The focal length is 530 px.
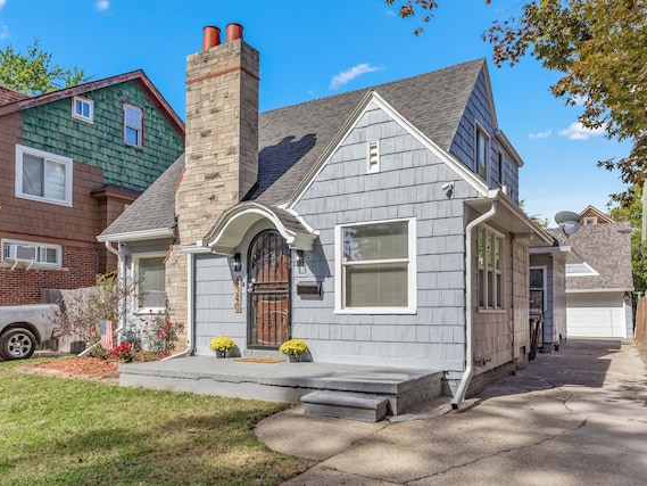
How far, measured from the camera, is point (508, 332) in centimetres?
982

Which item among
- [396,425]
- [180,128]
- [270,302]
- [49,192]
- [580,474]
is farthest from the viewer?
[180,128]

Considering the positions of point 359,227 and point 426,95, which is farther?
point 426,95

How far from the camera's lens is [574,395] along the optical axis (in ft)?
24.9

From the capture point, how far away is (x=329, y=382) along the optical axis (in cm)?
648

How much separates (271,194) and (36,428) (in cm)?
533

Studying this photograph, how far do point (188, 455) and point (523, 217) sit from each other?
6.34m

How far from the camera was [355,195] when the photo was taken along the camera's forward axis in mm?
8137

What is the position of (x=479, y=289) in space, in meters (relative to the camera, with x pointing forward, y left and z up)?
(8.17, -2.40, -0.72)

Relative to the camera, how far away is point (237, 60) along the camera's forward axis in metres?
9.96

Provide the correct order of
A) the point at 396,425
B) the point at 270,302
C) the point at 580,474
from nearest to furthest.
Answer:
the point at 580,474 < the point at 396,425 < the point at 270,302

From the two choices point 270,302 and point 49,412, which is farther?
point 270,302

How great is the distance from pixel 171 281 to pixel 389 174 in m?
5.07

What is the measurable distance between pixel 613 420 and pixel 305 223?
16.3 feet

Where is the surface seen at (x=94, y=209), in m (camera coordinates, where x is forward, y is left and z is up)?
(16.63, 7.20, 1.04)

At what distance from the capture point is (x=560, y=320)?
16730mm

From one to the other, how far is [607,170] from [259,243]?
19.3 feet

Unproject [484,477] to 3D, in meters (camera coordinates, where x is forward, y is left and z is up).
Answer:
(4.22, -1.28, -1.86)

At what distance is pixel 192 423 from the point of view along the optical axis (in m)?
5.76

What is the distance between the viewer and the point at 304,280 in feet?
27.7

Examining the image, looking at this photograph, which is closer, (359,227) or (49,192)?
(359,227)

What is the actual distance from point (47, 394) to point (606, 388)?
8312mm

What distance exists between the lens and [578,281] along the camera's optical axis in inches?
930
